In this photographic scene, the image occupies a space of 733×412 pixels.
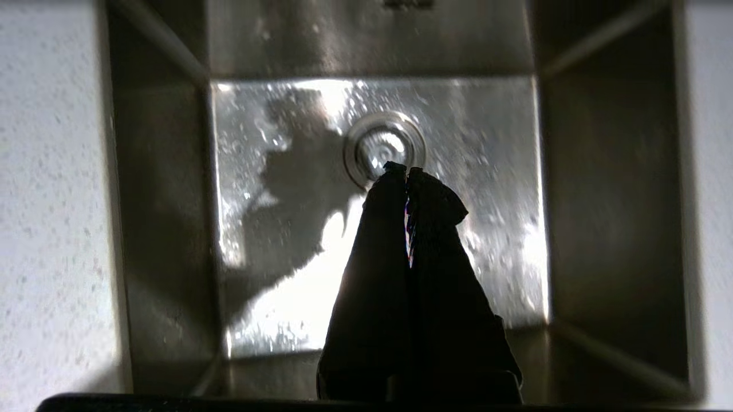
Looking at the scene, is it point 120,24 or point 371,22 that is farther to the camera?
point 371,22

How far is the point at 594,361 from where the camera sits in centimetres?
47.0

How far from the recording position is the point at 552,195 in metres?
0.531

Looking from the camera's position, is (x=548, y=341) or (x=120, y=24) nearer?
(x=120, y=24)

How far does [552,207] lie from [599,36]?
0.225 m

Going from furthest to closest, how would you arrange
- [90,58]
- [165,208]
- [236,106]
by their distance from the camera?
[236,106] > [165,208] > [90,58]

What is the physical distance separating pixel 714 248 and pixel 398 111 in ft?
1.214

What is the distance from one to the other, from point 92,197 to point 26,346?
0.381 ft

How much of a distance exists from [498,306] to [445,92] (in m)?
0.317

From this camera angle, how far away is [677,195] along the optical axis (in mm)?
357

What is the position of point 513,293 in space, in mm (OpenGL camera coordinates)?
(213, -118, -547)

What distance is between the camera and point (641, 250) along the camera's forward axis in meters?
0.399

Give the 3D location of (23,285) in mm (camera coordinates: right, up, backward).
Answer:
(-251, -52, -267)

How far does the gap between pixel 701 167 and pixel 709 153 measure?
0.016m

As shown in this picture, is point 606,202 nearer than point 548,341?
Yes

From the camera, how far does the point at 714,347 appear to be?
346 millimetres

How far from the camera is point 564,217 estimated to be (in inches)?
20.14

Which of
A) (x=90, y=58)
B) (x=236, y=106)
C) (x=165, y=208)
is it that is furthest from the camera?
(x=236, y=106)

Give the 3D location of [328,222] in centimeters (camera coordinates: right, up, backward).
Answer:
(-5.4, -1.3, -50.7)

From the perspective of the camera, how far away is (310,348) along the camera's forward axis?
51.6cm

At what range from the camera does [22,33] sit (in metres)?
0.267

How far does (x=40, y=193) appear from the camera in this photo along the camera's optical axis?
0.269m

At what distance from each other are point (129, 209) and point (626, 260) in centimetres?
50.7
